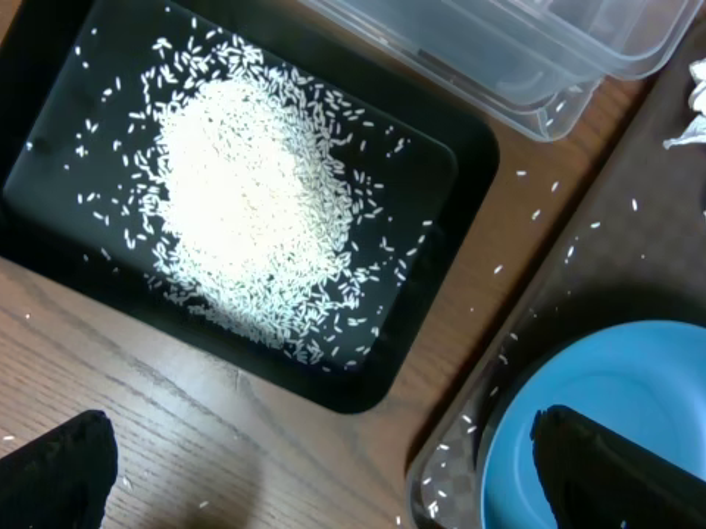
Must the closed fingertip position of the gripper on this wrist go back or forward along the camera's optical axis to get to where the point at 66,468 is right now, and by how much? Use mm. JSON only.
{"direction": "back", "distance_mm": 18}

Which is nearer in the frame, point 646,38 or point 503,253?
point 646,38

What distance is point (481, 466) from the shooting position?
0.296 m

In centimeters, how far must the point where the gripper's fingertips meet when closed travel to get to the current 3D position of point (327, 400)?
20.2

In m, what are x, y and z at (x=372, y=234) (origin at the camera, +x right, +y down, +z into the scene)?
(0.012, -0.019, 0.307)

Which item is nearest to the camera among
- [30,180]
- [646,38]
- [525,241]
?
[646,38]

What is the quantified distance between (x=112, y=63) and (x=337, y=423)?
10.47 inches

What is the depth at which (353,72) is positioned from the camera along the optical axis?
295 millimetres

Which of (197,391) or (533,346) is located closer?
(197,391)

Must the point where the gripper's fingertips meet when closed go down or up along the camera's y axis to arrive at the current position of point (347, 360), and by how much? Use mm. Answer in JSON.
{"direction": "down", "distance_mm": 28}

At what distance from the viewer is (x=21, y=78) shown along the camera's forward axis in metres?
0.255

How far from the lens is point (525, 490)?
1.071 feet

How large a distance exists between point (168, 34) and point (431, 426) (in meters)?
0.300

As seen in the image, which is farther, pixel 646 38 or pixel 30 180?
pixel 30 180

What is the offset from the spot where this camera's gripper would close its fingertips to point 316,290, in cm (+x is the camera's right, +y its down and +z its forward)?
(-1.6, -1.8, 20.8)

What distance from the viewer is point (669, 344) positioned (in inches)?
12.24

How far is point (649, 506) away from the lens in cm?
6.3

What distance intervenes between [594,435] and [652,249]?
0.306 meters

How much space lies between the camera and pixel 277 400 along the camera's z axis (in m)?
0.306

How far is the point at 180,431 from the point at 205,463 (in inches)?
1.05

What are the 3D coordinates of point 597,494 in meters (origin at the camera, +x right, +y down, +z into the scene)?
(0.036, 0.034, 0.073)

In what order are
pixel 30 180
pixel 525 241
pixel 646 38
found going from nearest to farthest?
pixel 646 38 < pixel 30 180 < pixel 525 241

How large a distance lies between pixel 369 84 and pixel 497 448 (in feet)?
0.815

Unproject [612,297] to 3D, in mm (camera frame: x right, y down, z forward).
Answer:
(173, 22, 330)

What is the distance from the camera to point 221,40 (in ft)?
0.946

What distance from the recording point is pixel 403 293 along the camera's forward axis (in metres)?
0.309

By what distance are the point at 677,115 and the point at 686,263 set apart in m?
0.100
